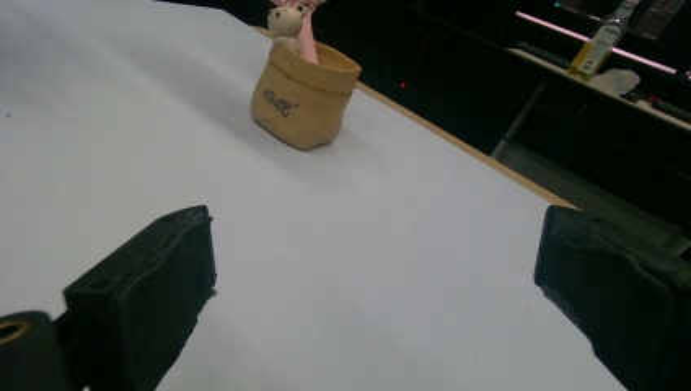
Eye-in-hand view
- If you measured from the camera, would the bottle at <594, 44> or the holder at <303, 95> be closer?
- the holder
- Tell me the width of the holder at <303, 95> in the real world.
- 0.077 metres
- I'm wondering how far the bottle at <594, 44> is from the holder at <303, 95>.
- 1.168 metres
